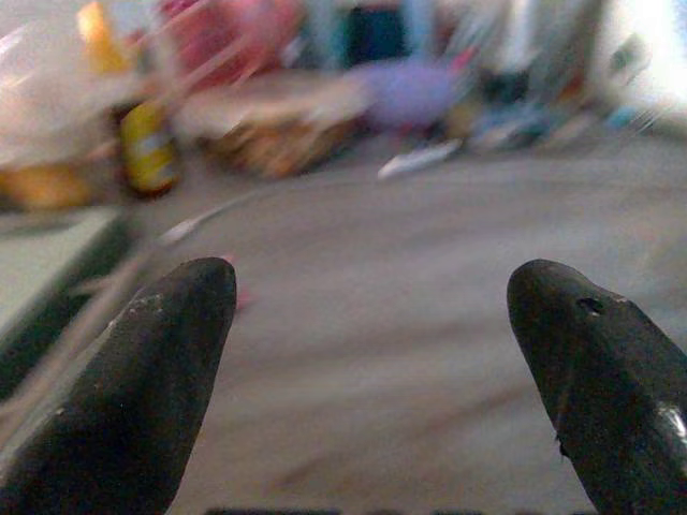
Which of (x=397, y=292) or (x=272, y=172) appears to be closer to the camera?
(x=397, y=292)

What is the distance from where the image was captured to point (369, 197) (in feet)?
1.11

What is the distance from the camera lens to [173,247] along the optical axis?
11.62 inches

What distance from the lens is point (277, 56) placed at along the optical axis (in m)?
0.46

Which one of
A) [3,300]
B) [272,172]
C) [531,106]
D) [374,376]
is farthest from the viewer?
[531,106]

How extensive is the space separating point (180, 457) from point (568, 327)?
70mm

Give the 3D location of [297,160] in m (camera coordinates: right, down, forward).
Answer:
(-0.043, -0.085, 0.389)

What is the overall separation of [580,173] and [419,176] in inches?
5.10

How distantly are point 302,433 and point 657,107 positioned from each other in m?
0.46

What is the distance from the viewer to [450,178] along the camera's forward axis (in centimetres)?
36.0

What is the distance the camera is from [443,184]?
13.83 inches

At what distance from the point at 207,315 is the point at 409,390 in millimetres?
116

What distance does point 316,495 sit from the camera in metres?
0.14

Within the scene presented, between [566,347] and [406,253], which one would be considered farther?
[406,253]

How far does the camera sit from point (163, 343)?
65 millimetres

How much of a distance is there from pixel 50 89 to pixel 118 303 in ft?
0.64

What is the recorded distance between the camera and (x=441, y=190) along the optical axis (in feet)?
1.12

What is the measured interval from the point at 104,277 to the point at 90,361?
0.23 metres

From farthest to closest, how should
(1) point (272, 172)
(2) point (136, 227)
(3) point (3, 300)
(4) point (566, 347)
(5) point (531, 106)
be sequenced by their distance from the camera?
(5) point (531, 106)
(1) point (272, 172)
(2) point (136, 227)
(3) point (3, 300)
(4) point (566, 347)

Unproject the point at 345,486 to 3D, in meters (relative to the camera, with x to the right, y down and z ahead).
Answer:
(0.000, 0.078, 0.147)

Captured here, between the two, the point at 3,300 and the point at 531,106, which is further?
the point at 531,106

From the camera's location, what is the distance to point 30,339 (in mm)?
206

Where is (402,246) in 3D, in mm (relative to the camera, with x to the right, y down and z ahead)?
(35, -6, 276)
